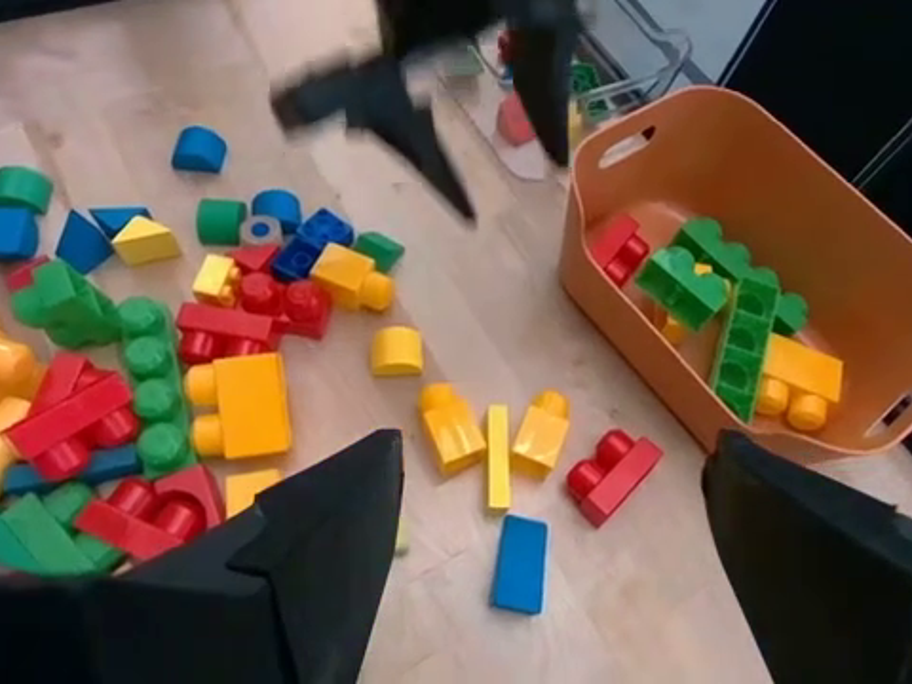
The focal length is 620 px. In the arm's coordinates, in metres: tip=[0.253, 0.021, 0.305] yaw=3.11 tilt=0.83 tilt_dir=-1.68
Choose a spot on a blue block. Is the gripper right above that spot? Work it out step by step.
Blue block: pixel (517, 595)
Where the gripper would land: (474, 595)
Offset right in the picture: about 0.026 m
Offset up in the picture: about -0.001 m
Picture right, in the arm's axes = (cos(yaw), sin(yaw)) = (cos(3.11), sin(3.11)) = (-1.000, 0.032)
Picture up, in the arm's axes = (-sin(yaw), cos(yaw)) = (-0.032, -1.000)
Move = offset right * picture right + offset up * picture up = 0.026 * (-1.000, 0.032) + (-0.001) * (-0.032, -1.000) = (-0.026, 0.002) m
Target = tip + move = (0.253, 0.021) + (-0.026, 0.002) = (0.227, 0.023) m
Length of the move = sqrt((-0.026)^2 + 0.002^2) = 0.026 m
Lined up (within 0.02 m)? 0.026 >= 0.02, so no
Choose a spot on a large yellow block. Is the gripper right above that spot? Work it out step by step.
Large yellow block: pixel (238, 382)
Where the gripper would land: (474, 595)
Offset right in the picture: about -0.154 m
Offset up in the picture: about 0.120 m
Picture right, in the arm's axes = (cos(yaw), sin(yaw)) = (cos(3.11), sin(3.11)) = (-1.000, 0.032)
Picture up, in the arm's axes = (-sin(yaw), cos(yaw)) = (-0.032, -1.000)
Move = offset right * picture right + offset up * picture up = -0.154 * (-1.000, 0.032) + 0.120 * (-0.032, -1.000) = (0.150, -0.125) m
Target = tip + move = (0.253, 0.021) + (0.150, -0.125) = (0.403, -0.104) m
Length of the move = sqrt(0.150^2 + (-0.125)^2) = 0.195 m
Lined up (within 0.02 m)? 0.195 >= 0.02, so no
